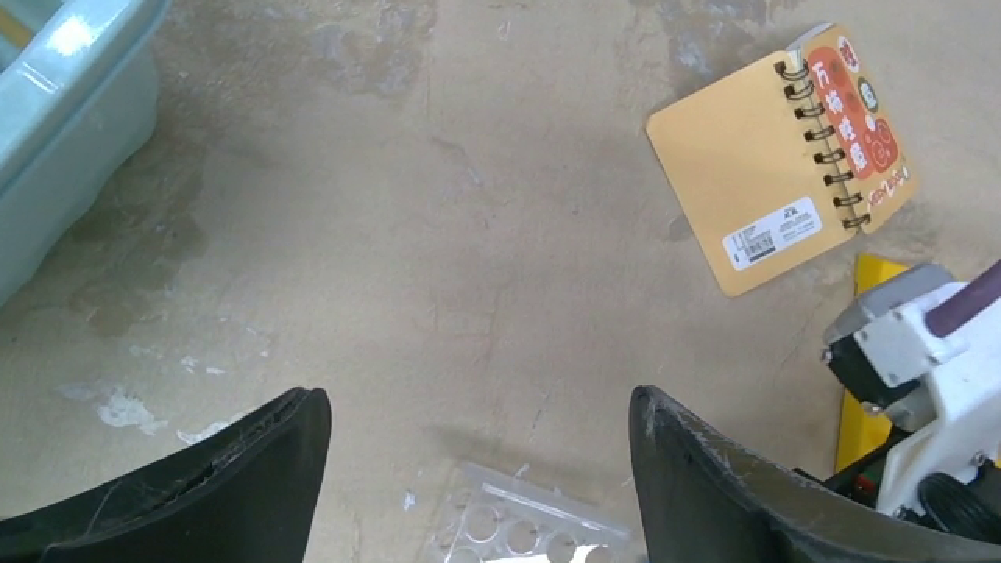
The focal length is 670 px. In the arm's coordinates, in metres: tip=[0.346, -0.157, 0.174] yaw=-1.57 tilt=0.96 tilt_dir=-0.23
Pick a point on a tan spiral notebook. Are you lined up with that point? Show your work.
Tan spiral notebook: pixel (775, 144)
Where the gripper would land if lowered vertically: (382, 376)
Error right in the picture ≈ 0.192 m
Error up in the picture ≈ 0.117 m
Picture right, in the arm's axes = (cos(yaw), sin(yaw)) = (cos(-1.57), sin(-1.57)) = (0.001, -1.000)
Picture up, in the arm's axes = (-sin(yaw), cos(yaw)) = (1.000, 0.001)
Move = error right × picture right + error up × picture up = 0.192 × (0.001, -1.000) + 0.117 × (1.000, 0.001) = (0.117, -0.192) m
New position = tip + move = (0.346, -0.157) + (0.117, -0.192) = (0.463, -0.349) m
Distance to move = √(0.117² + (-0.192)²) = 0.225 m
Lined up (within 0.02 m)? 0.225 ≥ 0.02, so no
